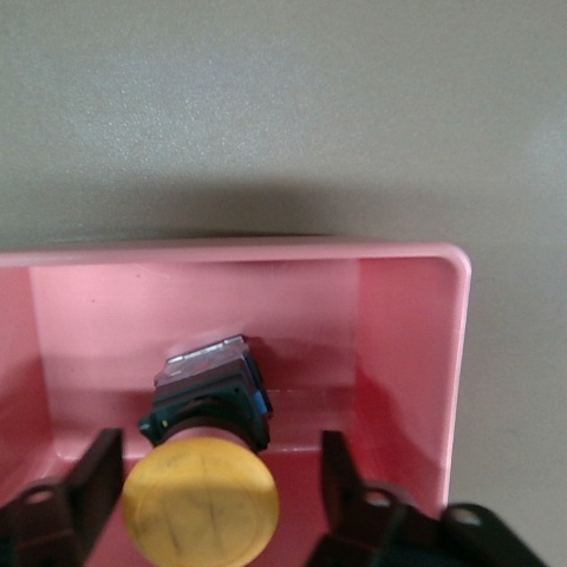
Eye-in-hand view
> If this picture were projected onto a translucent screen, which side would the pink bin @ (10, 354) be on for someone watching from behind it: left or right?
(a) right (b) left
(a)
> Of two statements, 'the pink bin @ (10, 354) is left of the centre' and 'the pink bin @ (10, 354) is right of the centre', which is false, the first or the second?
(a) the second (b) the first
(a)
